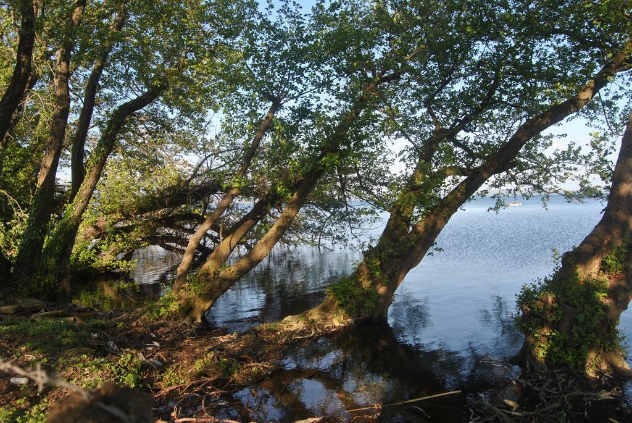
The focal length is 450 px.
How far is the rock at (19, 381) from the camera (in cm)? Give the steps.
Opposite edges: (9, 380), (28, 381)
Physical size ≈ 26.2 cm
Apparent size = sqrt((28 - 9)^2 + (381 - 380)^2) = 19 px
Distance = focal length * physical size / apparent size = 450 * 26.2 / 19 = 620.5 cm
